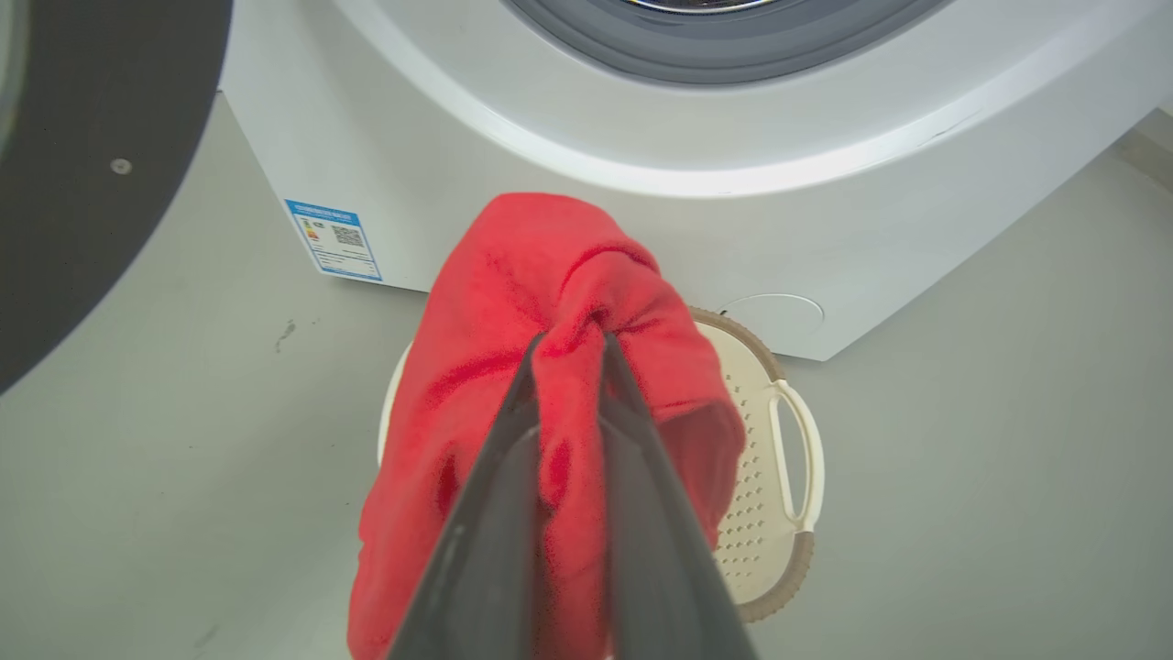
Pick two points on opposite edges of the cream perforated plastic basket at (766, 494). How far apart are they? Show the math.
Physical size: about 20.7 cm
Opposite edges: (753, 336), (777, 610)
Size in pixels = sqrt((777 - 753)^2 + (610 - 336)^2) = 275 px
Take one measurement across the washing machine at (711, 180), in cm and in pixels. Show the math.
Physical size: about 62.1 cm
Opposite edges: (269, 180), (1064, 180)
Size in pixels = 1064 - 269 = 795 px
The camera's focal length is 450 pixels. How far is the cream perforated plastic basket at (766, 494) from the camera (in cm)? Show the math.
Depth = focal length * physical size / size in pixels = 450 * 20.7 / 275 = 33.9 cm
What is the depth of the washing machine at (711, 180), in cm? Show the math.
Depth = focal length * physical size / size in pixels = 450 * 62.1 / 795 = 35.2 cm
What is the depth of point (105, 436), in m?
0.418
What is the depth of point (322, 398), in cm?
46.6
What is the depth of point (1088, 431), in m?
0.569
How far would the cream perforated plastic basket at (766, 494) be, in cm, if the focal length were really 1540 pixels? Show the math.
Depth = focal length * physical size / size in pixels = 1540 * 20.7 / 275 = 115.9 cm
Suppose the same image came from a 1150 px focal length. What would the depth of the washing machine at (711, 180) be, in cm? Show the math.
Depth = focal length * physical size / size in pixels = 1150 * 62.1 / 795 = 89.8 cm
